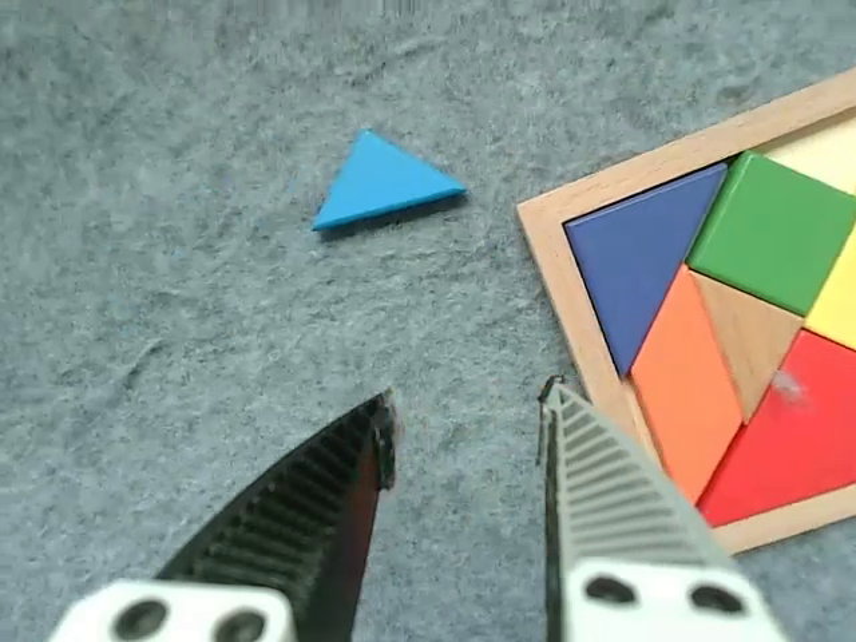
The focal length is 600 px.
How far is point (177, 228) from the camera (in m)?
0.19
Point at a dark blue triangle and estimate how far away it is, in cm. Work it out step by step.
Location: (631, 246)
Endpoints: (574, 220), (675, 271)
Size in the image = sqrt((675 - 574)^2 + (271 - 220)^2) = 113 px
True size: about 3.2 cm
Depth = focal length * true size / size in the image = 600 * 3.2 / 113 = 17.0 cm
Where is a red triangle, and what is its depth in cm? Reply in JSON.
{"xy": [792, 455], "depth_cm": 17.7}
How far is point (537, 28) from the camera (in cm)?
17.6
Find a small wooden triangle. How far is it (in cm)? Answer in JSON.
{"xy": [756, 331], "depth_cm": 17.2}
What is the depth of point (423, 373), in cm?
19.2
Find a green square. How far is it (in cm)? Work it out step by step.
Location: (773, 233)
Endpoints: (715, 205), (834, 260)
Size in the image = sqrt((834 - 715)^2 + (260 - 205)^2) = 131 px
True size: about 3.6 cm
Depth = focal length * true size / size in the image = 600 * 3.6 / 131 = 16.5 cm
